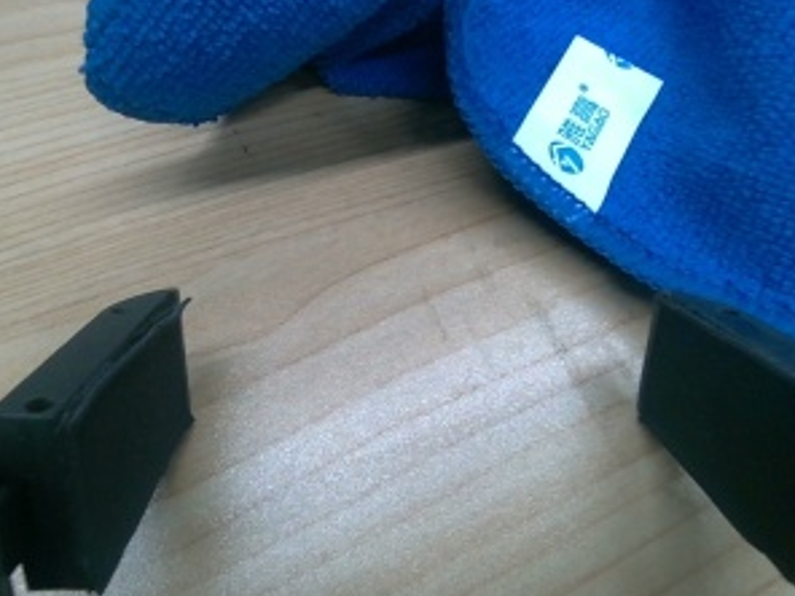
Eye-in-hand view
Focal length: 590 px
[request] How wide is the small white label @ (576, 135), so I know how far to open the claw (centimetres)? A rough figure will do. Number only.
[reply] 2
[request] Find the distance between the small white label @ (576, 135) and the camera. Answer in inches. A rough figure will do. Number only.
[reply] 5
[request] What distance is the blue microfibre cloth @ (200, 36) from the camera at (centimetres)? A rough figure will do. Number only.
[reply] 11
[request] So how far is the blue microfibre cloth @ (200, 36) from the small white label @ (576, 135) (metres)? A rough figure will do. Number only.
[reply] 0.08
